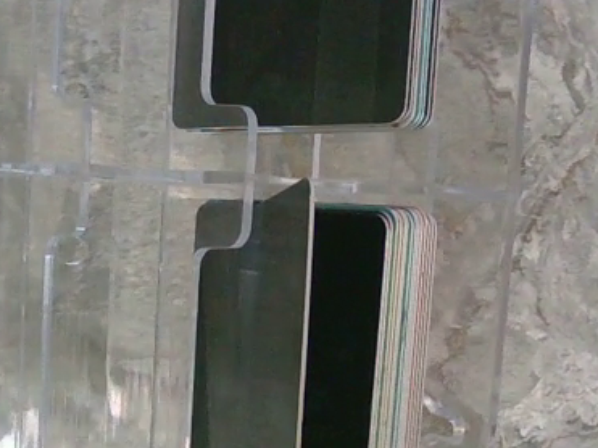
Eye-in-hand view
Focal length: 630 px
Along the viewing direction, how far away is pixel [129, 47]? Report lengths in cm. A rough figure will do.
roughly 18 cm

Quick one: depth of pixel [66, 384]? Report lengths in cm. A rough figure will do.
roughly 17 cm

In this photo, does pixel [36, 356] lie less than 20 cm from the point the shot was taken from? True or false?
true

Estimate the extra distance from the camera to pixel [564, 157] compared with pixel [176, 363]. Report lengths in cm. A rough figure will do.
roughly 10 cm

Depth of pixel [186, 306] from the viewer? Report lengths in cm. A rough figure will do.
roughly 19 cm

